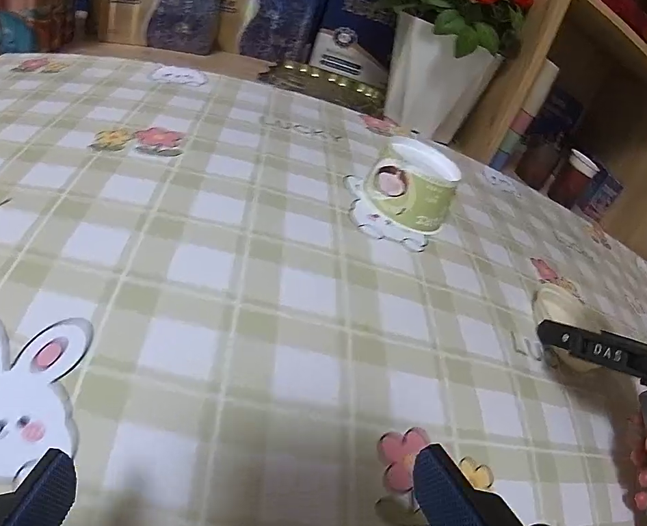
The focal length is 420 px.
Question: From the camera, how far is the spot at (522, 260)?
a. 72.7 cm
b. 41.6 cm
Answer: b.

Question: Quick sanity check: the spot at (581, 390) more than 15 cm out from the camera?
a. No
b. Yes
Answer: b.

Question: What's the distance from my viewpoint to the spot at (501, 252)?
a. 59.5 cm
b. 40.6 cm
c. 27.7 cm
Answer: b.

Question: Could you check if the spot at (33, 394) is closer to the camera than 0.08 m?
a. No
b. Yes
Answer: a.

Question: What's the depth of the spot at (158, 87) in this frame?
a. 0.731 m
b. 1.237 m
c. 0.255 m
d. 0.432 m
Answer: d.

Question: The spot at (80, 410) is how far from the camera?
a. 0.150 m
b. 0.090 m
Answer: a.

